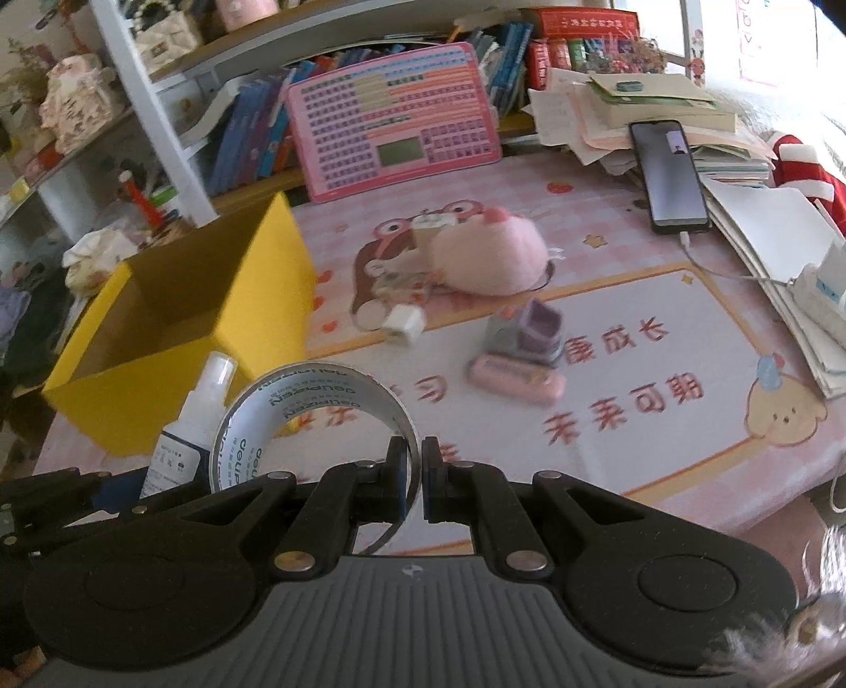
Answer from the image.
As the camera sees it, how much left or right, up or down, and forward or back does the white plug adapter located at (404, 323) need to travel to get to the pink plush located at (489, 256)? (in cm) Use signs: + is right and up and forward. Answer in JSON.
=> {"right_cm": 6.9, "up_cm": 5.4, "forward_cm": -1.8}
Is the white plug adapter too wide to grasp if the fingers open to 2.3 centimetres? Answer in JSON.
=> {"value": true}
